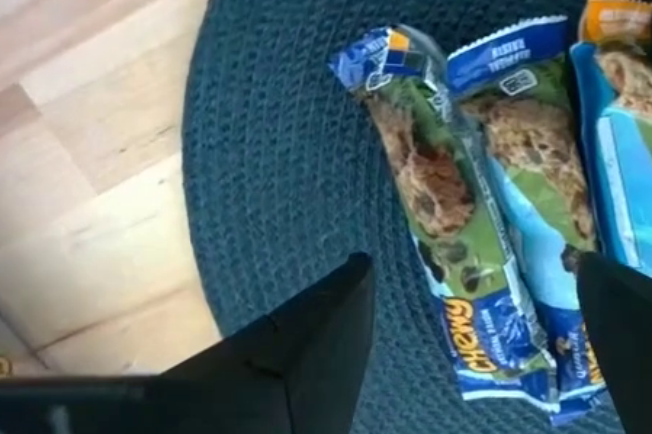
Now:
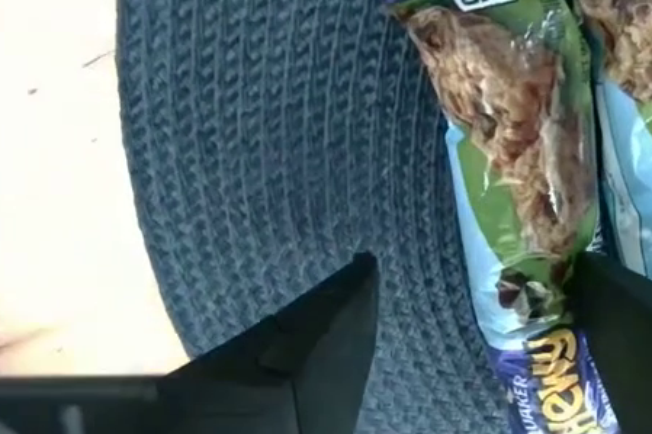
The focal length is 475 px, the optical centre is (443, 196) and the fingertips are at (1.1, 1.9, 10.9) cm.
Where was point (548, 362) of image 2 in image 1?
[453, 314]
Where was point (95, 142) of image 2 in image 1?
[161, 184]
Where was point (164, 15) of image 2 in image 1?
[214, 102]
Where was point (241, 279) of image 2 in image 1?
[259, 277]
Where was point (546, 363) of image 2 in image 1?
[453, 315]
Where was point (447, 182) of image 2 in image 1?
[400, 211]
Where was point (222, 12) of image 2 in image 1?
[252, 100]
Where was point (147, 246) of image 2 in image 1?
[195, 254]
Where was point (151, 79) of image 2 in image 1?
[204, 143]
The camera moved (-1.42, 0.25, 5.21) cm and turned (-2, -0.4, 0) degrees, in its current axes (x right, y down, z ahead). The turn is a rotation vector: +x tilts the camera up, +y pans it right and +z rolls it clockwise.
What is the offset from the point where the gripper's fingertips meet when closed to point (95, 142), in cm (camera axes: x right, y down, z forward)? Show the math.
Same point in image 1: (161, 184)
Lens distortion: small
Without the rotation = (161, 184) rotated by (2, 0.4, 0) degrees = (165, 167)
Shift in x = 165 − 95 = 70 px
Pixels from centre = 165 − 443 = -278 px
Depth = (focal length × move right − pixels from centre × move ahead) ÷ shift = (475 × (-1.42) − (-278) × 5.21) ÷ 70 = (-674.5 − (-1448.38)) ÷ 70 = 773.88 ÷ 70 = 11.1 cm
Right of the camera = (x − centre x) × depth ÷ focal length = (95 − 443) × 11.1 ÷ 475 = -8.1 cm
Down from the camera = (y − centre y) × depth ÷ focal length = (142 − 196) × 11.1 ÷ 475 = -1.3 cm
Offset = (right, down, depth) − fingertips = (-8.1, -1.3, 11.1) − (1.1, 1.9, 10.9) = (-9.2, -3.2, 0.2) cm
Would closing now pinch that exact spot? no
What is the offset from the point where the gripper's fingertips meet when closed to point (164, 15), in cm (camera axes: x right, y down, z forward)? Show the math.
Same point in image 1: (214, 102)
Lens distortion: small
Without the rotation = (214, 102) rotated by (2, 0.4, 0) degrees = (216, 85)
Shift in y = 85 − 15 = 70 px
Pixels from centre = 85 − 196 = -111 px
Depth = (focal length × move down − pixels from centre × move ahead) ÷ shift = (475 × 0.25 − (-111) × 5.21) ÷ 70 = (118.75 − (-578.31)) ÷ 70 = 697.06 ÷ 70 = 10.0 cm
Right of the camera = (x − centre x) × depth ÷ focal length = (164 − 443) × 10.0 ÷ 475 = -5.9 cm
Down from the camera = (y − centre y) × depth ÷ focal length = (15 − 196) × 10.0 ÷ 475 = -3.8 cm
Offset = (right, down, depth) − fingertips = (-5.9, -3.8, 10.0) − (1.1, 1.9, 10.9) = (-7.0, -5.7, -0.9) cm
Would closing now pinch that exact spot? no
